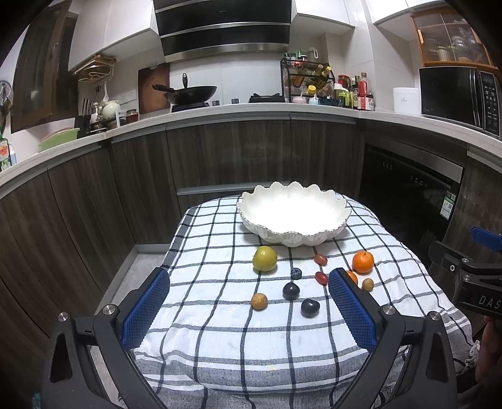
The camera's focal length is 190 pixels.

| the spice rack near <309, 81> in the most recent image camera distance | 103.5 cm |
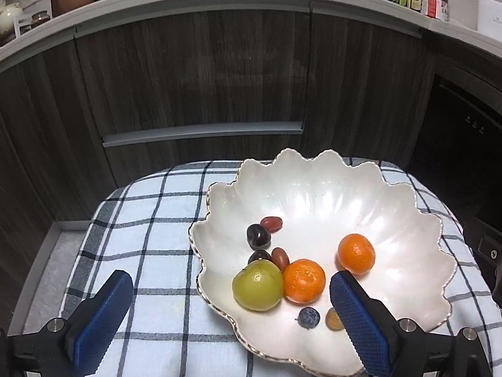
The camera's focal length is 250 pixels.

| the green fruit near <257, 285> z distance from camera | 21.1 cm |
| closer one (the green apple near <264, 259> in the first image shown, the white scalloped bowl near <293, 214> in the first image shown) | the green apple |
